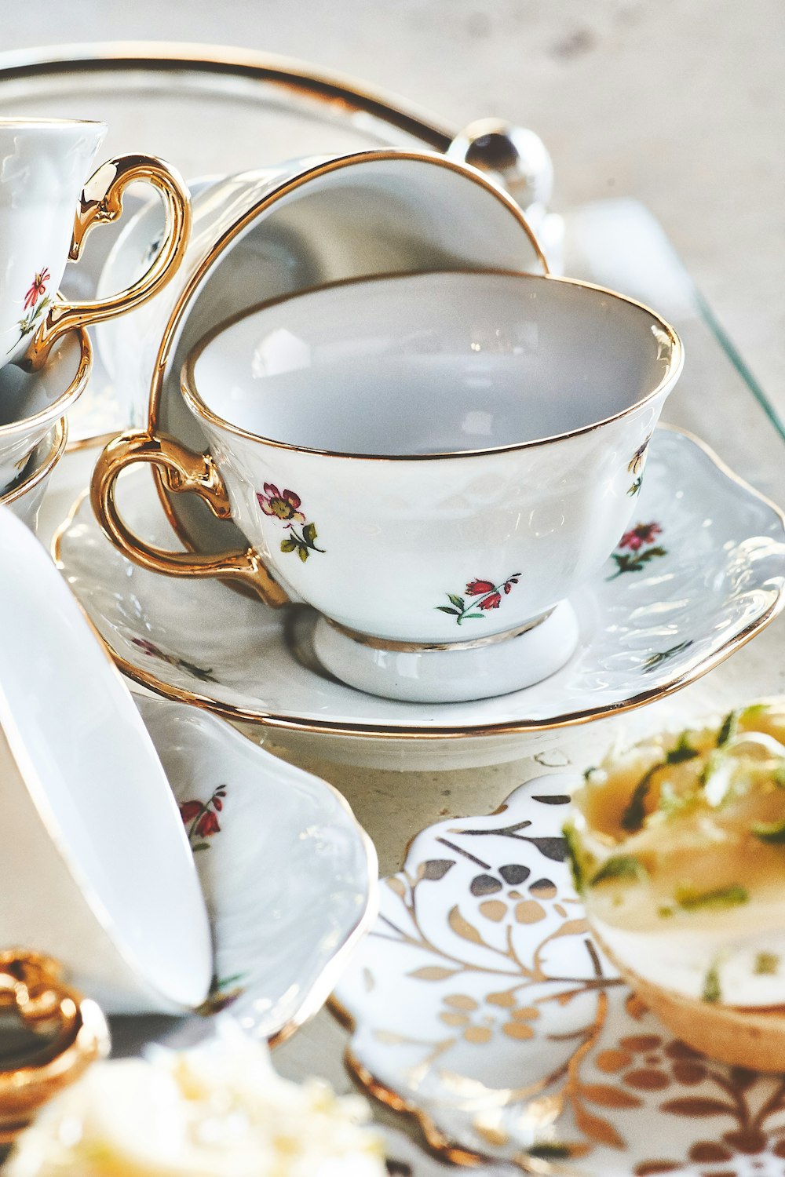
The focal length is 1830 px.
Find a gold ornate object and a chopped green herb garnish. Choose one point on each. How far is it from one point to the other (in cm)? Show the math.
Gold ornate object: pixel (104, 214), depth ~ 38.5 cm
Chopped green herb garnish: pixel (646, 779), depth ~ 29.5 cm
Gap across the image ~ 14.9 cm
Depth gap = 38.5 - 29.5 = 9.0 cm
Total distance = sqrt(gap across the image**2 + depth gap**2) = sqrt(14.9**2 + 9.0**2) = 17.4 cm
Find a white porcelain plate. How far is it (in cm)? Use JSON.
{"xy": [265, 868], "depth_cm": 31.9}
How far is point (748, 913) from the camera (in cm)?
28.1
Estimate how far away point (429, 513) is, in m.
0.357
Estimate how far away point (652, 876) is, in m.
0.285
